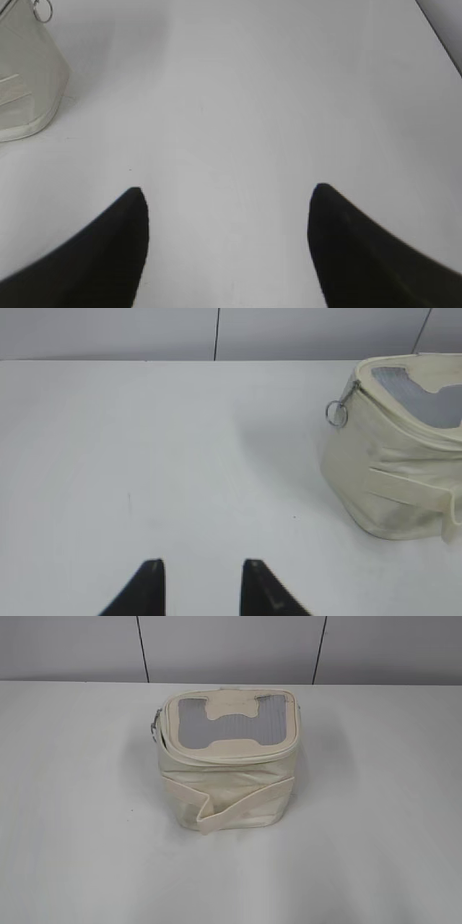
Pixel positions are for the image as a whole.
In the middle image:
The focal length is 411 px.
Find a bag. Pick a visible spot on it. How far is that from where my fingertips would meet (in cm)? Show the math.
Where the fingertips would meet: at (203, 596), depth ≈ 12.0 cm
Bag: at (396, 455), depth ≈ 38.0 cm
Ahead = object depth - fingertip depth = 38.0 - 12.0 = 26.0 cm
Right of the fingertips ≈ 18.2 cm
Down from the fingertips ≈ -5.3 cm
Straight-line distance = sqrt(ahead^2 + right^2 + down^2) = sqrt(26.0^2 + 18.2^2 + (-5.3)^2) = 32.2 cm
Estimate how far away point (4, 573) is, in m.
0.399
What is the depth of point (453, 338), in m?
0.775
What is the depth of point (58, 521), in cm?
44.6
